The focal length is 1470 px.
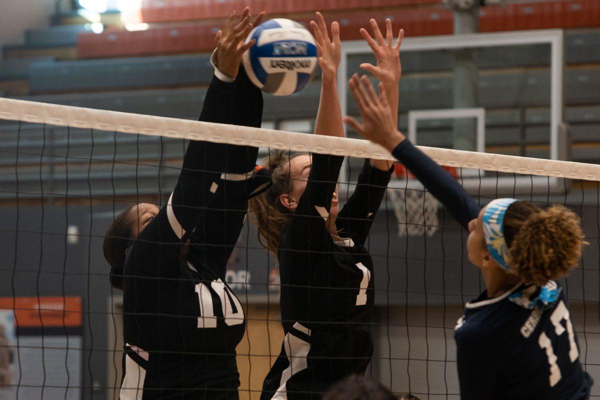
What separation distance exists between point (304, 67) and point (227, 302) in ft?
2.58

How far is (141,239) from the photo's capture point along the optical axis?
4.39 m

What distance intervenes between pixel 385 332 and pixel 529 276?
36.7 ft

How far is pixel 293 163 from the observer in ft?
17.6

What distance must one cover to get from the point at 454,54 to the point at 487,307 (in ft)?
37.8

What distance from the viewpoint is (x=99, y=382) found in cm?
1642

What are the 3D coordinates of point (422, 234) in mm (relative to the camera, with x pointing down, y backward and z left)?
(341, -14586, -1216)

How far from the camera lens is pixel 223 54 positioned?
4270 mm

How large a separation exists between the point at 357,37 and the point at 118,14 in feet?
26.4

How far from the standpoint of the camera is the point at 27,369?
17.2 metres

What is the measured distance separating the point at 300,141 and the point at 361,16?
47.1 feet

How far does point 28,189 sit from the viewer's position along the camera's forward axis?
2000 cm

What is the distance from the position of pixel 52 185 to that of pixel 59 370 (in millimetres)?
2783

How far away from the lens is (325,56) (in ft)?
16.2

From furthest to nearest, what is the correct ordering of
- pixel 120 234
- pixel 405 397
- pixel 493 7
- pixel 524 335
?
pixel 493 7
pixel 405 397
pixel 120 234
pixel 524 335

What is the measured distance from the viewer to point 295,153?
862 cm

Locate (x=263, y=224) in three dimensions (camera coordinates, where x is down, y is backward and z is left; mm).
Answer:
(91, -5391, 133)

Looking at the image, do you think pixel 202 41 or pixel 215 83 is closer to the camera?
pixel 215 83

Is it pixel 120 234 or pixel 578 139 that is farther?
pixel 578 139

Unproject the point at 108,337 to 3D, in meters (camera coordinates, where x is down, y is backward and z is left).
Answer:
(1.52, -16.25, 2.12)

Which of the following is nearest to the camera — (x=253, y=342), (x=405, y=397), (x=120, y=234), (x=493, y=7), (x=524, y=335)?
(x=524, y=335)

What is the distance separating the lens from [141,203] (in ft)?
17.0

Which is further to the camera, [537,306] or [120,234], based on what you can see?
[120,234]
